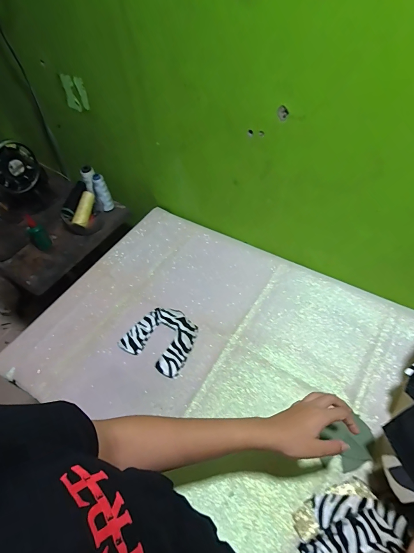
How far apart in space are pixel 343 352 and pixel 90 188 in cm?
81.2

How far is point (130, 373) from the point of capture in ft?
2.081

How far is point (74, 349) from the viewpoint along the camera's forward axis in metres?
0.679

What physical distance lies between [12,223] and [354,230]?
909mm

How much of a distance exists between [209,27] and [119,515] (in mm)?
704

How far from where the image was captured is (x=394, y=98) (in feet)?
1.662

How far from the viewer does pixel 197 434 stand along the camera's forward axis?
37.1 centimetres

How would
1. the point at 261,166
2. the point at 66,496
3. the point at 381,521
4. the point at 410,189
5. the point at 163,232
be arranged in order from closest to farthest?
the point at 66,496
the point at 381,521
the point at 410,189
the point at 261,166
the point at 163,232

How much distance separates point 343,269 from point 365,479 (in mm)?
429

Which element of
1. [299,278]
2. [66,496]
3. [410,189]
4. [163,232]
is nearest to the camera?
[66,496]

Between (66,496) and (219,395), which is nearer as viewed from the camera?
(66,496)

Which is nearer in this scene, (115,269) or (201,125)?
(201,125)

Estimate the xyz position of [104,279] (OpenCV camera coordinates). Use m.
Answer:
(-0.263, 0.009, 0.777)

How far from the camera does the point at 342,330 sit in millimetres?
679

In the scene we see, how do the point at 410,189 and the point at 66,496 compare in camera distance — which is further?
the point at 410,189

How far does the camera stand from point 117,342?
668 mm

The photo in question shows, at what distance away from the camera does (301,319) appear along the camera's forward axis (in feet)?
2.283

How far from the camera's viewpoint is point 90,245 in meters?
0.868

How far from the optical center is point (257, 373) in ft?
2.045

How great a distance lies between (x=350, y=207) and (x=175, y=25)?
0.491m

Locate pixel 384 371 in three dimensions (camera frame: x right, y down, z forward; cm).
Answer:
(35.1, 18.9, 62.0)

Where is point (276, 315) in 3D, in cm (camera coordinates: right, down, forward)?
(15.5, 9.0, 70.2)

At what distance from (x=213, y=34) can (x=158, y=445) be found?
2.180ft
